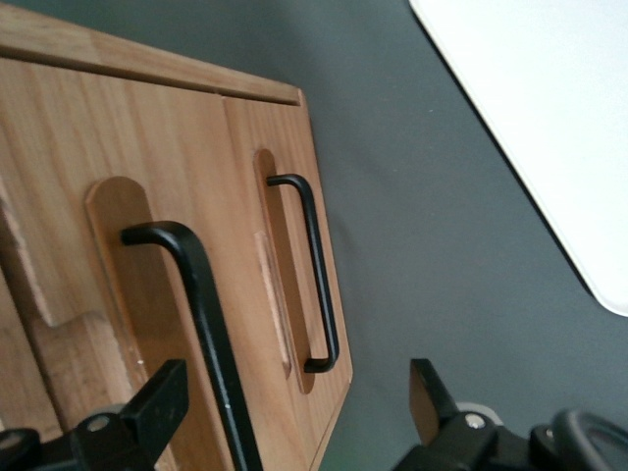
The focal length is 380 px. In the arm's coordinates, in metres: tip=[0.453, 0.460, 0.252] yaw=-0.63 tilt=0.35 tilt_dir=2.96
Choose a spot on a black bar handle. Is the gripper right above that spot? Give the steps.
Black bar handle: at (169, 235)
Spot straight below the gripper: (391, 217)
Error right in the image ~ -0.049 m
Error up in the image ~ 0.054 m (measured parallel to the ground, though from here the point appears below the landing spot)
Image right, in the arm's axes = (cos(yaw), sin(yaw)) = (cos(-0.63), sin(-0.63)) = (0.808, -0.589)
Image up, in the arm's axes = (-sin(yaw), cos(yaw)) = (0.589, 0.808)
Move = error right * image right + error up * image up = -0.049 * (0.808, -0.589) + 0.054 * (0.589, 0.808) = (-0.008, 0.072) m
Target = tip + move = (0.453, 0.460) + (-0.008, 0.072) = (0.445, 0.532) m
Length of the move = sqrt((-0.008)**2 + 0.072**2) = 0.072 m
Lined up (within 0.02 m)? 0.072 >= 0.02, so no
